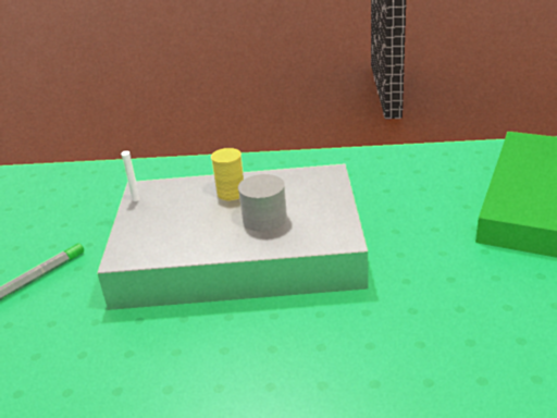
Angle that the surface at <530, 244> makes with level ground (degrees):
90
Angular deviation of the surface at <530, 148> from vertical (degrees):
90
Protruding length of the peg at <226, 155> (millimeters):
33
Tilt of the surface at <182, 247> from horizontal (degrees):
0
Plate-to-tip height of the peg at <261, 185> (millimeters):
28
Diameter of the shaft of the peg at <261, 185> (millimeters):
32
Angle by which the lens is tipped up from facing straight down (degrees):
57
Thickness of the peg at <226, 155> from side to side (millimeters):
22
